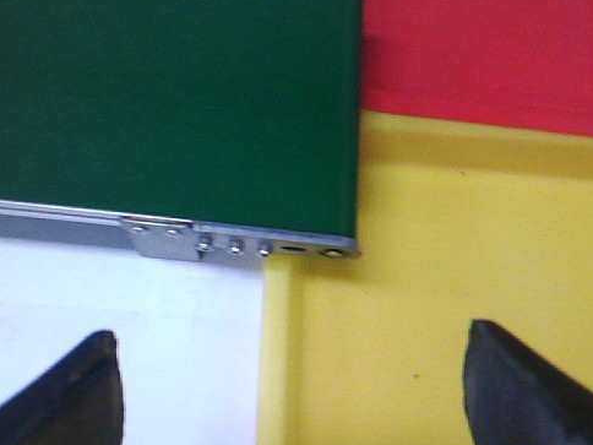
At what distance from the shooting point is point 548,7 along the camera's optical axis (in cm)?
41.6

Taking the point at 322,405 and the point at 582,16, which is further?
the point at 582,16

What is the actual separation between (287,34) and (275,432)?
0.663ft

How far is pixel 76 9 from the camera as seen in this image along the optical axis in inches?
11.95

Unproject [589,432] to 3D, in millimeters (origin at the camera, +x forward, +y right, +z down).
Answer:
(79, 37, 27)

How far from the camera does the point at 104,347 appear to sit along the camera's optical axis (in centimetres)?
10.6

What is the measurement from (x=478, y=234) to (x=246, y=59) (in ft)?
0.564

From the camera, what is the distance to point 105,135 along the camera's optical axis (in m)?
0.287

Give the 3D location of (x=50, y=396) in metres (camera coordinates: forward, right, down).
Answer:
(0.089, -0.036, 0.025)

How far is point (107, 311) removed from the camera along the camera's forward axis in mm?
332

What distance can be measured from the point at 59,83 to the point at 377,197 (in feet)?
0.614

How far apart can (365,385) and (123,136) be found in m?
0.183

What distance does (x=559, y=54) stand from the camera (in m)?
0.406

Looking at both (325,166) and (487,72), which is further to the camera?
(487,72)

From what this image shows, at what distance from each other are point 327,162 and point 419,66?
0.449 ft

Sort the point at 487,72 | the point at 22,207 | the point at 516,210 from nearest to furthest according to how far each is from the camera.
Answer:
1. the point at 22,207
2. the point at 516,210
3. the point at 487,72

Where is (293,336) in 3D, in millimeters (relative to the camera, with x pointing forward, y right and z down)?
(324, -2, 61)

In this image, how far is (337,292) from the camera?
0.346 meters

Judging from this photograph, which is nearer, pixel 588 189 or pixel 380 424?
pixel 380 424

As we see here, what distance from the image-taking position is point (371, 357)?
337 millimetres

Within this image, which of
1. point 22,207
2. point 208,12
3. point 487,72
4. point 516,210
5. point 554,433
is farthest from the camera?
point 487,72

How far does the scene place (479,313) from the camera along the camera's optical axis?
351 mm

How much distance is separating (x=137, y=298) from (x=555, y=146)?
25.5cm
